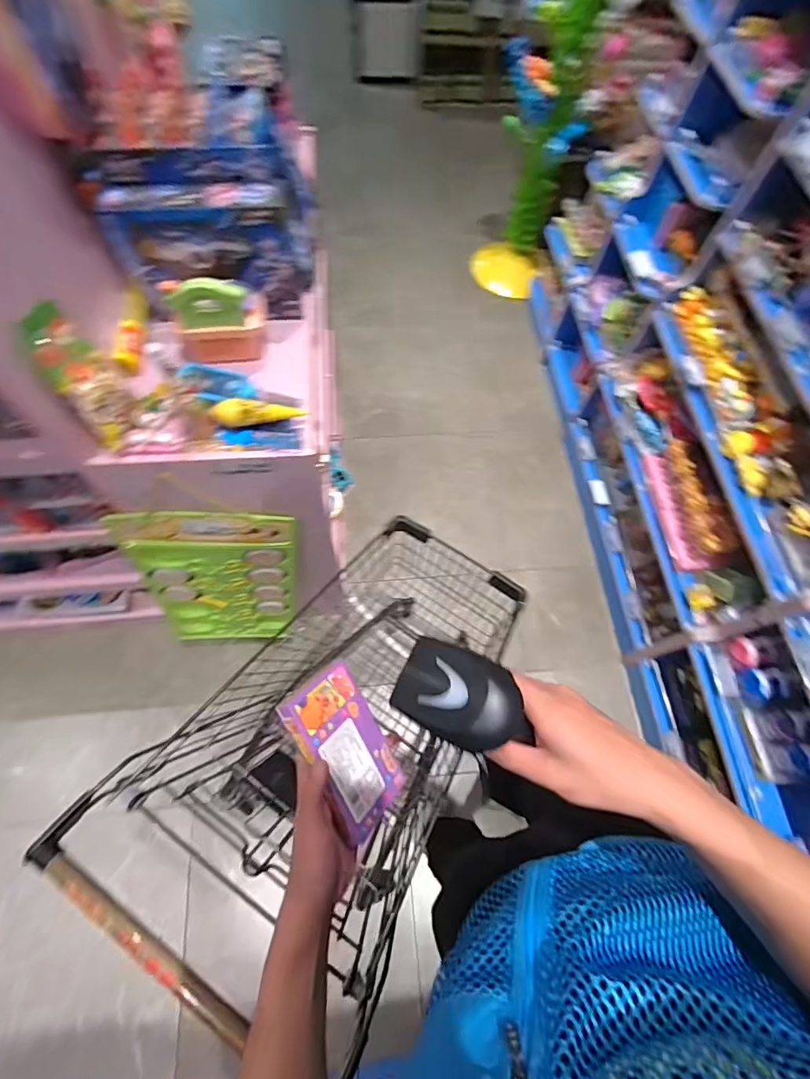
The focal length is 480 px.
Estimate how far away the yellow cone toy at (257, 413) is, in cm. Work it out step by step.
Edges: (209, 417), (302, 409)
Real size ≈ 14.7 cm
Size in pixels = sqrt((302 - 209)^2 + (417 - 409)^2) = 93 px
Distance = focal length * real size / size in pixels = 480 * 14.7 / 93 = 75.9 cm
